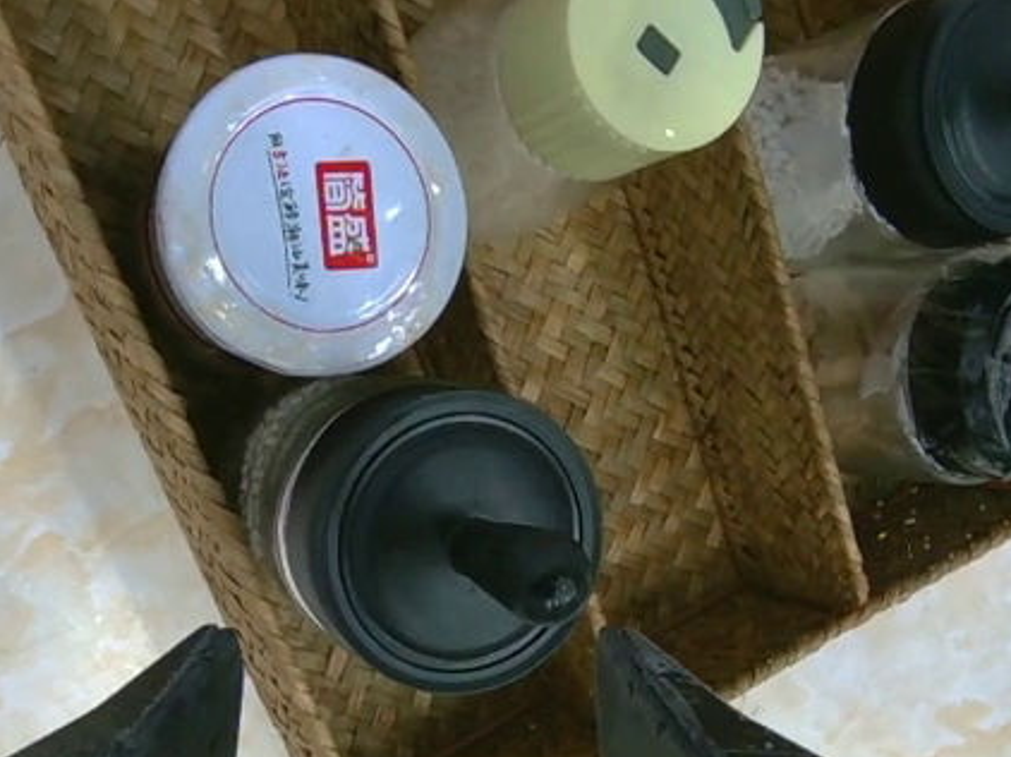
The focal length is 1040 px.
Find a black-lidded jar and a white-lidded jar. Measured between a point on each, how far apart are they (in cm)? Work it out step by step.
Black-lidded jar: pixel (422, 504), depth ≈ 19.9 cm
White-lidded jar: pixel (310, 209), depth ≈ 20.0 cm
Offset in the image plane ≈ 6.1 cm
Depth offset = 20.0 - 19.9 = 0.1 cm
Distance = √(offset in the image plane² + depth offset²) = √(6.1² + 0.1²) = 6.1 cm
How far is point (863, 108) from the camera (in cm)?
24.9
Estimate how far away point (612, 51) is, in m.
0.20
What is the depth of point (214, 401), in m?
0.29
